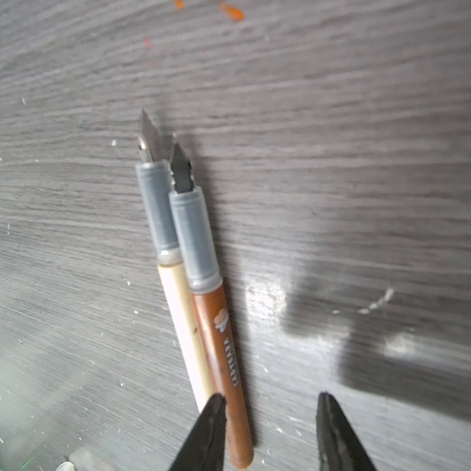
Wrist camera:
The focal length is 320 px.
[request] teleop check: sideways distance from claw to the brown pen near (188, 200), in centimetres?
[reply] Left 2.9 centimetres.
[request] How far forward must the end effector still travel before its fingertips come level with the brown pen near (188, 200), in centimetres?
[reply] 2.7 centimetres.
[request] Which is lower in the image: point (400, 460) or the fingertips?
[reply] Point (400, 460).
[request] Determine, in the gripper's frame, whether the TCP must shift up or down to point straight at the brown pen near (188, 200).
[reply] Up.
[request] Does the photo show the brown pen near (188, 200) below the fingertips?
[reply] No.
